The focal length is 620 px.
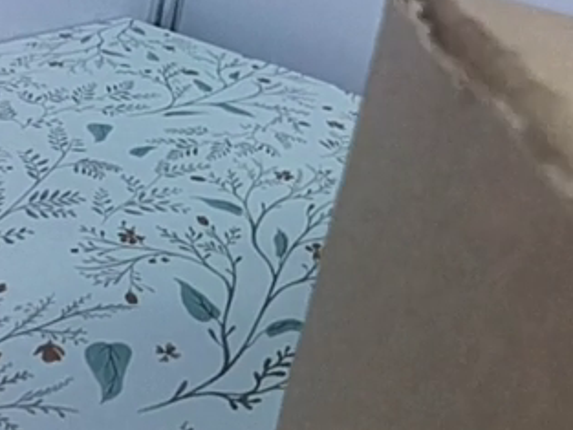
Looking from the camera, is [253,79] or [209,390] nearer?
[209,390]

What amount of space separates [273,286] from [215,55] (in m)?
0.387

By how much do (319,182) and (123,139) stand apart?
140mm

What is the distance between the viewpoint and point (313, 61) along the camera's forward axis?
2.309 feet

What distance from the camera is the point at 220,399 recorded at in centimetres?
24.3

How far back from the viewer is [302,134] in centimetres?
50.4

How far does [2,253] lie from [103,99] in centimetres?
22.0

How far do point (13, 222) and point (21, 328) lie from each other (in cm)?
8.3

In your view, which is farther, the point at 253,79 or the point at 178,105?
the point at 253,79

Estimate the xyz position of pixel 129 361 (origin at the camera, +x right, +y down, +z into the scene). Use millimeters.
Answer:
(-65, 61, 248)

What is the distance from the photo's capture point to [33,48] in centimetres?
54.3

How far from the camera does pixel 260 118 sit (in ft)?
1.686

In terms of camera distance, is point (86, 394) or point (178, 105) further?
point (178, 105)

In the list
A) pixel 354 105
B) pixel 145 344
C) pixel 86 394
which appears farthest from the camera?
pixel 354 105

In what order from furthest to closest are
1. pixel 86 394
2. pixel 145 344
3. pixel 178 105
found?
pixel 178 105 > pixel 145 344 > pixel 86 394

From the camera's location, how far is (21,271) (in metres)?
0.278

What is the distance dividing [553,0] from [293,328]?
1.525 ft

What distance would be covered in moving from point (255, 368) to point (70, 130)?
0.241m

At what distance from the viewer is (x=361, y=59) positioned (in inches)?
26.69

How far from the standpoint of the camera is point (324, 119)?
54.2 cm

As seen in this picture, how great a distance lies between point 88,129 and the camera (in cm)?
42.3

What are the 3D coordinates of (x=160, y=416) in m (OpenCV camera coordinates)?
(-0.048, 0.077, 0.228)

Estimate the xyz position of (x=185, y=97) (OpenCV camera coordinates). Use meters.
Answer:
(-0.085, -0.099, 0.517)
